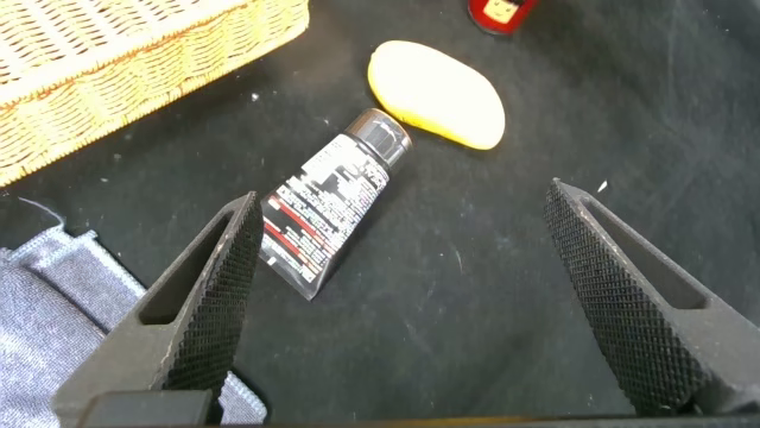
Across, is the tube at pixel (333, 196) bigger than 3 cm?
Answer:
Yep
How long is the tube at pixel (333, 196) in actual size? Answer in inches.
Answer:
5.1 in
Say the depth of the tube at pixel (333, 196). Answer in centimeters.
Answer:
25.7 cm
